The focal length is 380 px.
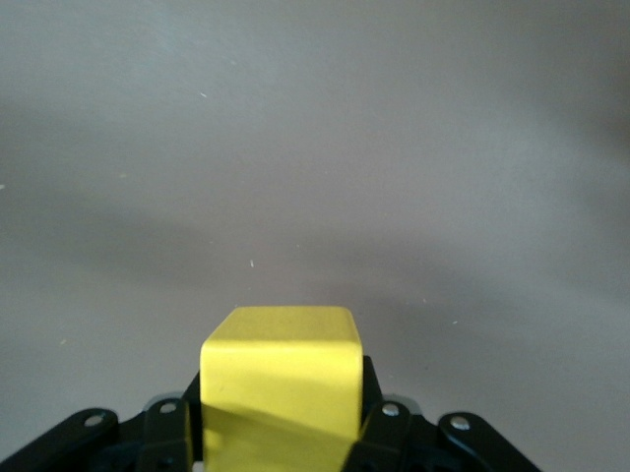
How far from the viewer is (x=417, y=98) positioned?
30.0 centimetres

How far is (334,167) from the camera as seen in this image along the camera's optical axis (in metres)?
0.313

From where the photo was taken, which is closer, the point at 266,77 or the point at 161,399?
the point at 161,399

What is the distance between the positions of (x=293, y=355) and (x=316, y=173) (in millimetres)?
217

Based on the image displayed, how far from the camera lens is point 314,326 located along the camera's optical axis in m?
0.136

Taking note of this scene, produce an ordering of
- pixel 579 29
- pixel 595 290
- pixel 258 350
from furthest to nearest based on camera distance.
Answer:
1. pixel 595 290
2. pixel 579 29
3. pixel 258 350

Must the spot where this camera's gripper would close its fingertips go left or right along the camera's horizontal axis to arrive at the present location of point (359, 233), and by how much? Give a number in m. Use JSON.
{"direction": "right", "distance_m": 0.047}

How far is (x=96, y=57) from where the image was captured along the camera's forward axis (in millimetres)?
293

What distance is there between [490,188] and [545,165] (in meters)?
0.048

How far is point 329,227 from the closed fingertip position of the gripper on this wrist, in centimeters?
17.6

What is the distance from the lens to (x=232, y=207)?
0.321 m

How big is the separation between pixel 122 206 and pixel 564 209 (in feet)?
1.230

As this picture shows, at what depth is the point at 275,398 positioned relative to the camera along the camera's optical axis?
0.383 ft

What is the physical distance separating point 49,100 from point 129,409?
0.287m

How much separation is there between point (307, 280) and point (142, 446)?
0.246 m

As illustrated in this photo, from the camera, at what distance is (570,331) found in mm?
348

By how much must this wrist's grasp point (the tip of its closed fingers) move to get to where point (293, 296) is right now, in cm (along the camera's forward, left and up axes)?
(17.6, 1.0, 0.7)

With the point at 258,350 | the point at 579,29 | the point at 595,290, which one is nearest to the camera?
the point at 258,350

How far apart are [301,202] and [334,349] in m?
0.213

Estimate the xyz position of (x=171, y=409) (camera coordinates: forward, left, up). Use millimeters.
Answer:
(115, 44, -52)

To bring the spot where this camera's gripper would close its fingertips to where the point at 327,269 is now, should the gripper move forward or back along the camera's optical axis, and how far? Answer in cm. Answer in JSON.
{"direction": "forward", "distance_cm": 17.0}

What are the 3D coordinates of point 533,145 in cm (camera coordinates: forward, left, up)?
(30.9, -17.6, 7.6)

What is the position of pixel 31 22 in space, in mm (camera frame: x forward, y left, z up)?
(288, 217, 164)

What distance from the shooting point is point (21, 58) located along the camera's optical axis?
0.294 metres

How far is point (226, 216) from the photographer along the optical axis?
32.3 centimetres

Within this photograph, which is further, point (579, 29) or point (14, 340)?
point (14, 340)

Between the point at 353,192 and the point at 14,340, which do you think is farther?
the point at 14,340
